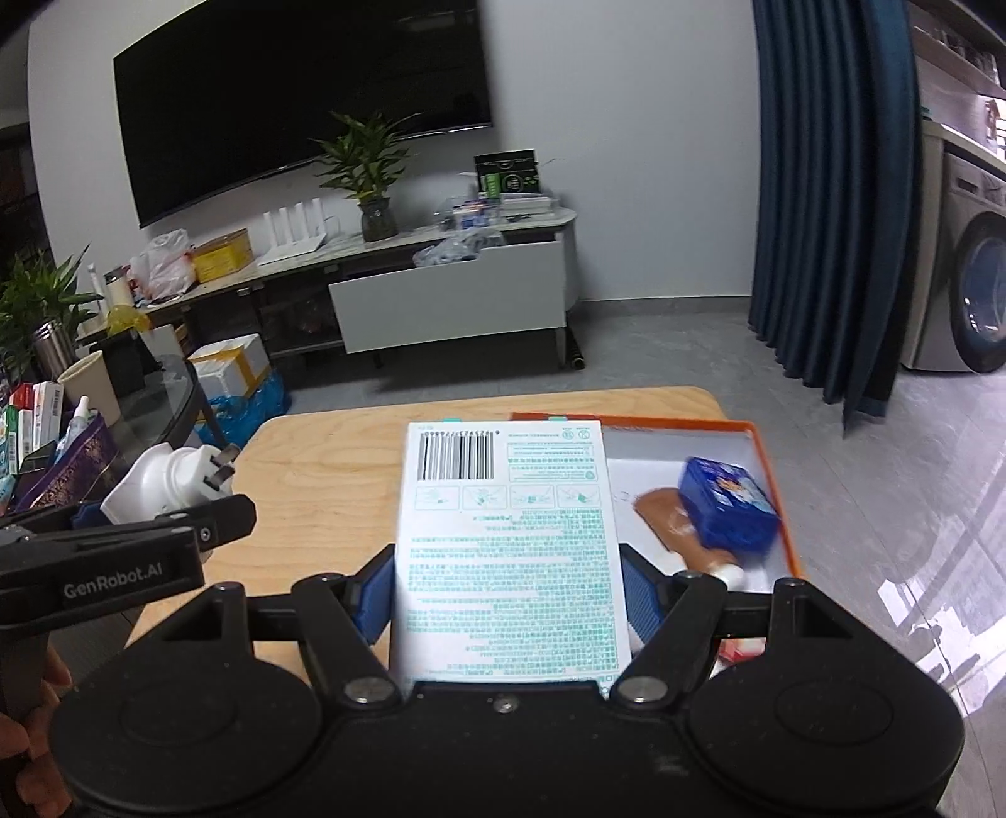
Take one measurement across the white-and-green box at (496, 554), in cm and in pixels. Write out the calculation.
Actual span ≈ 5.6 cm
Edge pixels: (395, 554), (619, 556)
Apparent span = √((619 - 395)² + (556 - 554)²) = 224 px
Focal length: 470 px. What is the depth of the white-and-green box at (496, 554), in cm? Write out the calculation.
Distance = focal length × actual span / apparent span = 470 × 5.6 / 224 = 11.8 cm
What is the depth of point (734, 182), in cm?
134.6
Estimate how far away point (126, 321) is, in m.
1.075
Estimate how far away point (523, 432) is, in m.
0.131
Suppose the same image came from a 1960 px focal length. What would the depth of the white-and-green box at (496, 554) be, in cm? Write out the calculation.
Distance = focal length × actual span / apparent span = 1960 × 5.6 / 224 = 49.0 cm
